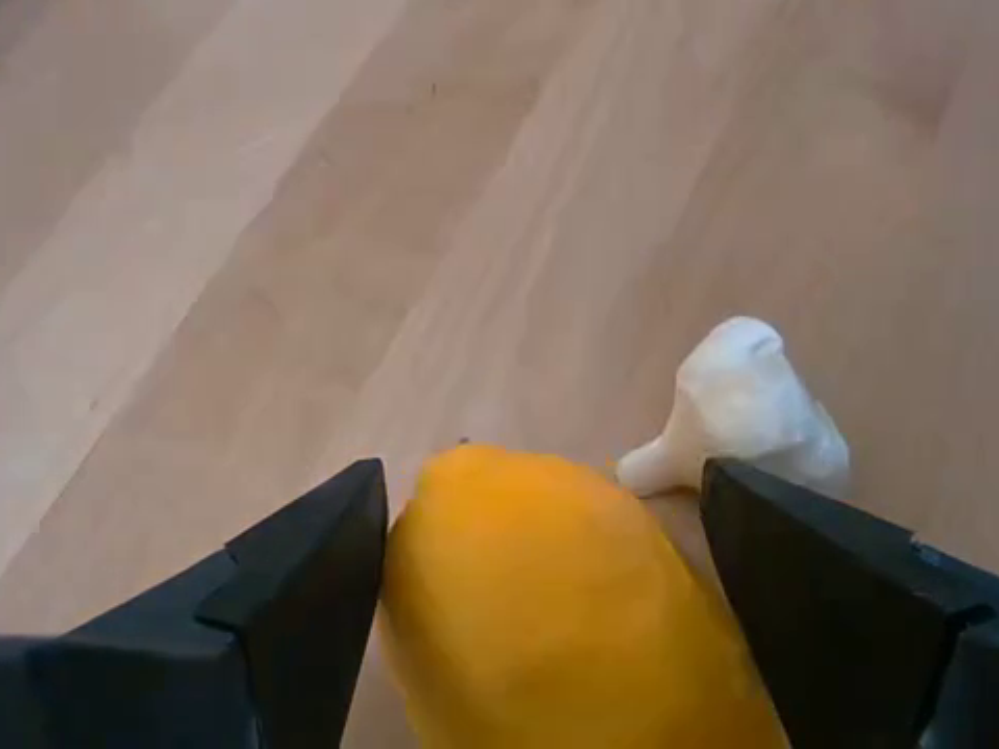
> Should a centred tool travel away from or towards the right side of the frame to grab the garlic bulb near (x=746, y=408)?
towards
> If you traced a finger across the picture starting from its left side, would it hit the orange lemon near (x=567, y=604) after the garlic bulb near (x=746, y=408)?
no
